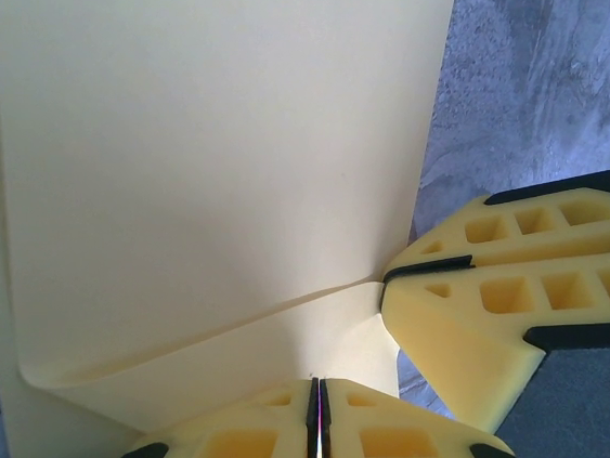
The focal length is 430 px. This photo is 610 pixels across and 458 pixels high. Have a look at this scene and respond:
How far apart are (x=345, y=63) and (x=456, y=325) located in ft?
0.192

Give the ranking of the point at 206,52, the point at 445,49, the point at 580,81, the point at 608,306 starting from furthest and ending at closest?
the point at 580,81 → the point at 445,49 → the point at 608,306 → the point at 206,52

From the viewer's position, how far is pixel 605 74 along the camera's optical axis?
0.258 m

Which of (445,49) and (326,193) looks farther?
(445,49)

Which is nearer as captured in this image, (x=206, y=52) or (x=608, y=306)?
(x=206, y=52)

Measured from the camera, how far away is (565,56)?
18.7cm

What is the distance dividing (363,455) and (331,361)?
45mm

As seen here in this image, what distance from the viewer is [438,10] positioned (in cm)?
10.1

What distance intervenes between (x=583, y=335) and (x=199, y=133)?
78mm

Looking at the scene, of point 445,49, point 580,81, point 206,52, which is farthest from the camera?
point 580,81

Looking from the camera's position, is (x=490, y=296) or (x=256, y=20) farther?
(x=490, y=296)

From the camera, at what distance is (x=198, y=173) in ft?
0.211

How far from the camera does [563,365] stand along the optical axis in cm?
8.0

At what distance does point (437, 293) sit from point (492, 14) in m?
0.084

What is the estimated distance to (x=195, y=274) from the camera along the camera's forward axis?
69 mm

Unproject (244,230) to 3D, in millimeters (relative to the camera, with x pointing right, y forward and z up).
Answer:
(-10, 74, 0)

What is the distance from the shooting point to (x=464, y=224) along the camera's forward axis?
0.111 meters

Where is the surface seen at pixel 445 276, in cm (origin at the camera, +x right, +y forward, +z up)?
(3.3, 10.0, -1.1)

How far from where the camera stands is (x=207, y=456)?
0.206 ft

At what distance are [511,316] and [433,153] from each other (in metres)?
0.052

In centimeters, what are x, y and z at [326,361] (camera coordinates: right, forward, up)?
(0.5, 10.3, -3.2)

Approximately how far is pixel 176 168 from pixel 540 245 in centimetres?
8.3

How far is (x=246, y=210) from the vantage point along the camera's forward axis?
7.3 centimetres
